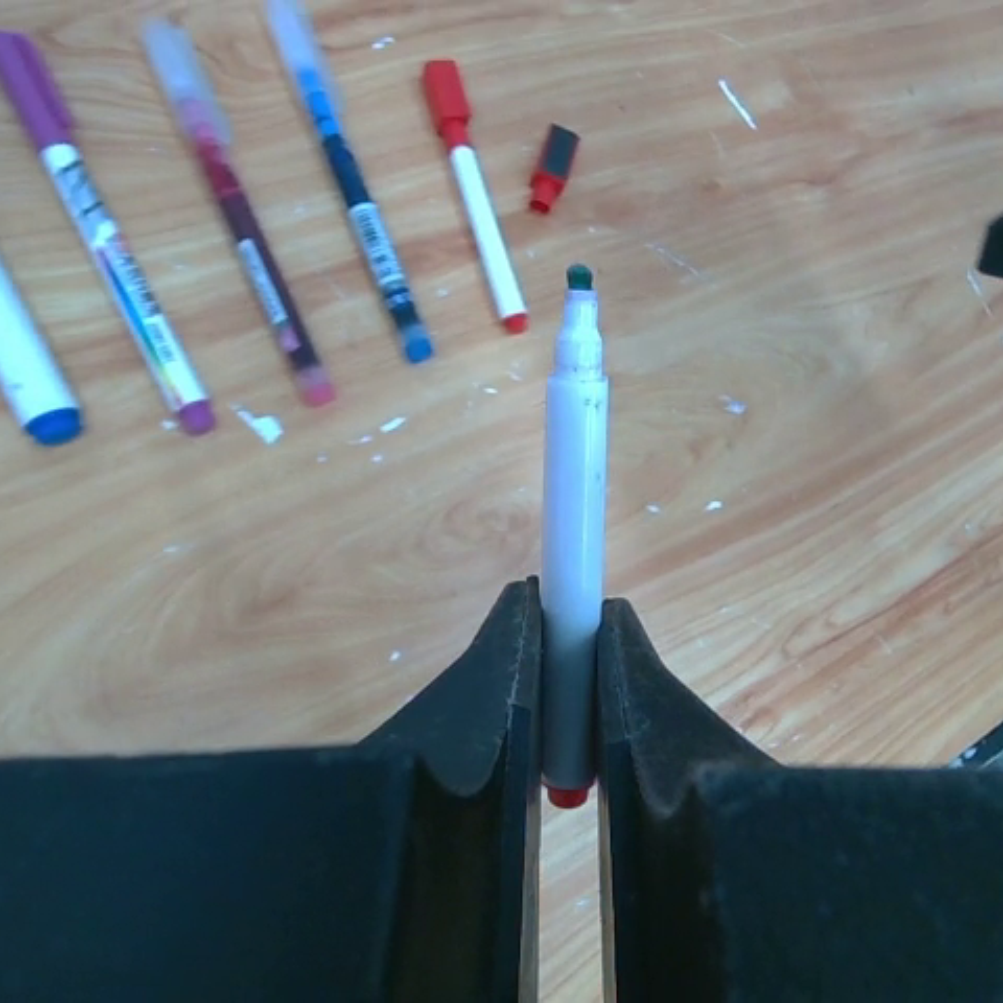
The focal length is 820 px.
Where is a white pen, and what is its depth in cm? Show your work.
Position in the image: (575, 387)
Edge pixels: (567, 807), (580, 266)
Size in pixels = sqrt((580 - 567)^2 + (807 - 266)^2) = 541 px
Real size: about 8.1 cm
Depth = focal length * real size / size in pixels = 820 * 8.1 / 541 = 12.3 cm
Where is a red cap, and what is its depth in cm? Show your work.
Position in the image: (446, 95)
Edge pixels: (436, 61), (460, 146)
Size in pixels = sqrt((460 - 436)^2 + (146 - 61)^2) = 88 px
Real size: about 3.2 cm
Depth = focal length * real size / size in pixels = 820 * 3.2 / 88 = 29.8 cm
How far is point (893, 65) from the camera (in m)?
0.405
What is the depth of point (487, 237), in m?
0.299
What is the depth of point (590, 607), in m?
0.123
